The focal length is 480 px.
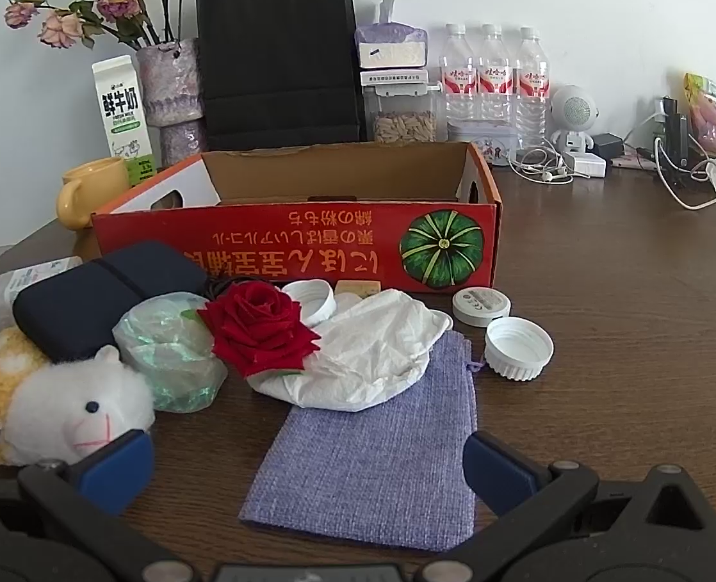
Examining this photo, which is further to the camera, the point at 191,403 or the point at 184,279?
the point at 184,279

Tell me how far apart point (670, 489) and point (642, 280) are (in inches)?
13.72

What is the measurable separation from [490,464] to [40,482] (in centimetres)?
10.3

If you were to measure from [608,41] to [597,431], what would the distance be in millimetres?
777

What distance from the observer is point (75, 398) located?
192mm

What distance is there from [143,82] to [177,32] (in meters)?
0.12

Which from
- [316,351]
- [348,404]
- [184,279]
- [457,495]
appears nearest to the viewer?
[457,495]

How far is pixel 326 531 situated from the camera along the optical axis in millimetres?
175

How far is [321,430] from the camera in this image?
0.23m

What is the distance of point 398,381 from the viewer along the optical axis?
24.3 cm

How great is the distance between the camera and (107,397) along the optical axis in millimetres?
198

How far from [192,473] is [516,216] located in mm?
425

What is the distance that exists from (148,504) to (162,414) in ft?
0.21

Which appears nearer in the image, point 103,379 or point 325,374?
point 103,379

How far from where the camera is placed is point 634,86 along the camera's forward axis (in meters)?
0.71

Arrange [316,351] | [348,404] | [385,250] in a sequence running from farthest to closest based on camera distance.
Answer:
1. [385,250]
2. [316,351]
3. [348,404]

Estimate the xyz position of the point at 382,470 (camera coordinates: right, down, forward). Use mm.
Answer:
(12, 81, 206)

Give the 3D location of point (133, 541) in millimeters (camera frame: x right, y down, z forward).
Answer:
(-32, 37, 57)

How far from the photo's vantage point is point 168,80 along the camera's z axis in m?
0.70

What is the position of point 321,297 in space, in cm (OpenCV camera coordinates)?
(-2.3, 0.4, 30.8)

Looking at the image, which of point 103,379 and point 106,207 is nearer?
point 103,379

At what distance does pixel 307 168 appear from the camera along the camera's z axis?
54.6 cm

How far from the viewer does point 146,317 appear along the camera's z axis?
230 mm
